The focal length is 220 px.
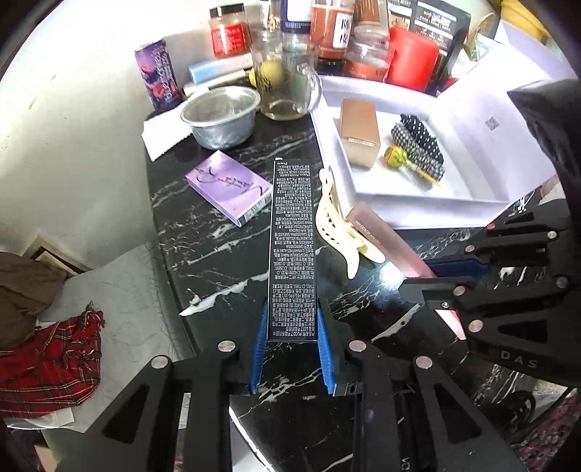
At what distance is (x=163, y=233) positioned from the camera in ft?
0.668

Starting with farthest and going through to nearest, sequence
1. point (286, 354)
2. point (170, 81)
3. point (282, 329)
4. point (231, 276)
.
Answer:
point (170, 81), point (231, 276), point (286, 354), point (282, 329)

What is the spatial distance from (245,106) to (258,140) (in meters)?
0.055

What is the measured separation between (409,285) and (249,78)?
0.391 metres

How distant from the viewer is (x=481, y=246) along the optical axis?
0.104m

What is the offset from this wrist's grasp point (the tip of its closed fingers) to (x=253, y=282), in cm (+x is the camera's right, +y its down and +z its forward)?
(-3.0, -0.4, 5.4)

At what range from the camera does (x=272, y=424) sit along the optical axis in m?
0.135

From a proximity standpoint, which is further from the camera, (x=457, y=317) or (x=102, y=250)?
(x=102, y=250)

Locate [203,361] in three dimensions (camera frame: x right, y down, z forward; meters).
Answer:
(-0.031, 0.041, 0.068)

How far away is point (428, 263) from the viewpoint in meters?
0.131

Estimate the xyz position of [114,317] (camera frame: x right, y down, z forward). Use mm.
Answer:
(-444, 182, 414)

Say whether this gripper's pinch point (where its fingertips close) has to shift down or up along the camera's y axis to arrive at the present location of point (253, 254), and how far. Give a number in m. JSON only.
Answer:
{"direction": "up", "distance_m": 0.027}

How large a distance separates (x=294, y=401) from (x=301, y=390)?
0.037 ft

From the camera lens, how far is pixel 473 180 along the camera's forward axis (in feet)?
0.734

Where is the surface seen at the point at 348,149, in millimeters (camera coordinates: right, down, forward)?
(62, -102, 215)

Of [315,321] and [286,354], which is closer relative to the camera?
[315,321]

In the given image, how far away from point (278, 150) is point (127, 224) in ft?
1.719

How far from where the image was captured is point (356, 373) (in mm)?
68

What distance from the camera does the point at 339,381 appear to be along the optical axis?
6.6 cm

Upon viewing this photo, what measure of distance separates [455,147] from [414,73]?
0.156m

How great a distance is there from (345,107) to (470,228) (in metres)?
0.220

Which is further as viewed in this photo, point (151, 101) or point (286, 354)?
point (151, 101)

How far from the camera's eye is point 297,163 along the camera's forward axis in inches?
5.65

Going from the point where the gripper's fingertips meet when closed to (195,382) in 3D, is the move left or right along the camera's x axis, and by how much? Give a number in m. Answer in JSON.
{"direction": "left", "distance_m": 0.030}

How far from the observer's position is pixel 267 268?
190 mm

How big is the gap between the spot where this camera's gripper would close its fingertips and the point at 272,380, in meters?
0.075

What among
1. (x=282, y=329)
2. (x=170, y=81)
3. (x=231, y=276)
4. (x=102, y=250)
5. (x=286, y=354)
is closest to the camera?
(x=282, y=329)
